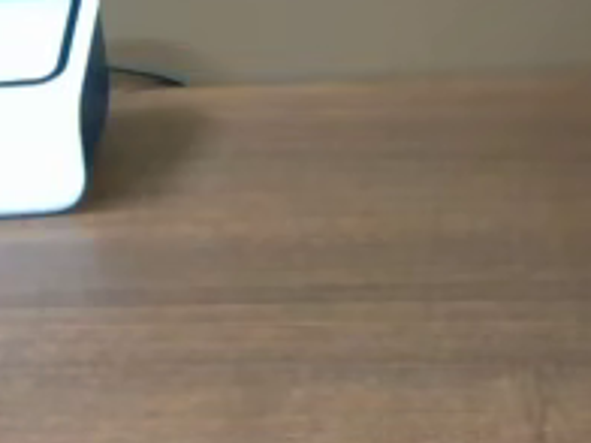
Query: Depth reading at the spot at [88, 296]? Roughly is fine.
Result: Roughly 45 cm from the viewpoint.
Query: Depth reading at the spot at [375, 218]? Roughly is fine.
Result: Roughly 48 cm from the viewpoint.
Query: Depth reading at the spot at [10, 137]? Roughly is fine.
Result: Roughly 49 cm from the viewpoint.
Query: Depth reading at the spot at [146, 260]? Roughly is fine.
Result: Roughly 47 cm from the viewpoint.
